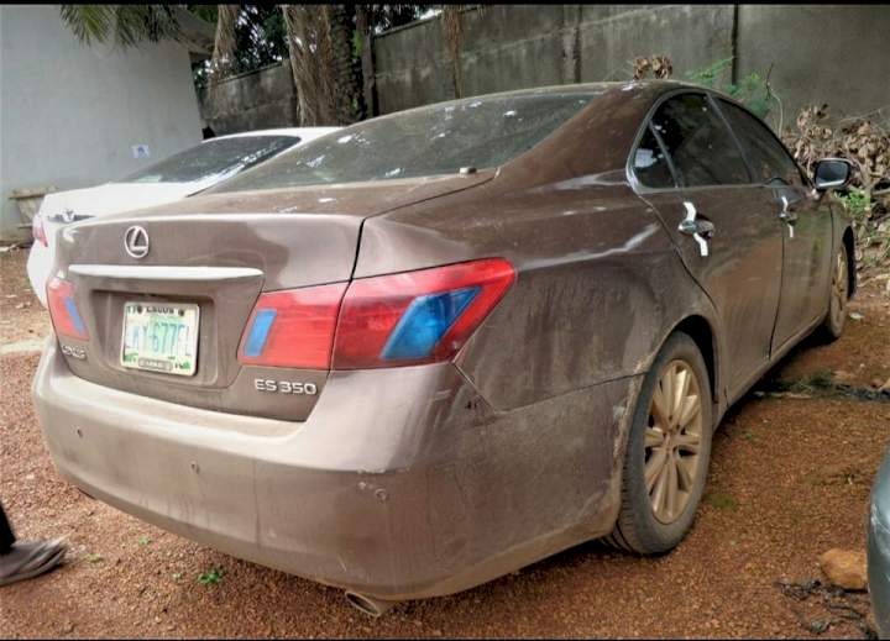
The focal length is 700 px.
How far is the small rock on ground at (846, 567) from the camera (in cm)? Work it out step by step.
Edges: (819, 567), (866, 567)
True size: about 13.4 cm
Size in pixels = 866 - 819 = 47 px
Distance = focal length * true size / size in pixels = 700 * 13.4 / 47 = 199.6 cm
